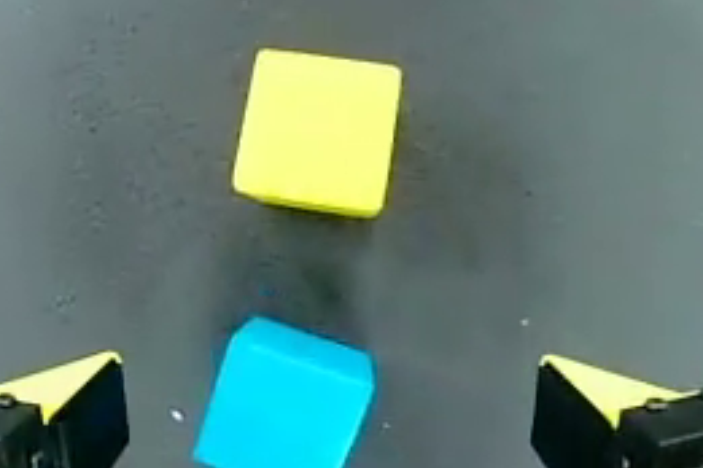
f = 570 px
Looking through the camera, the blue cube at (292, 394) is about 10 centimeters away.
The real width of the yellow cube at (321, 111) is roughly 3 centimeters.
The camera depth at the yellow cube at (321, 111) is 11 centimeters.
A string stretched from the yellow cube at (321, 111) to the blue cube at (292, 394) would measure 6 centimeters.
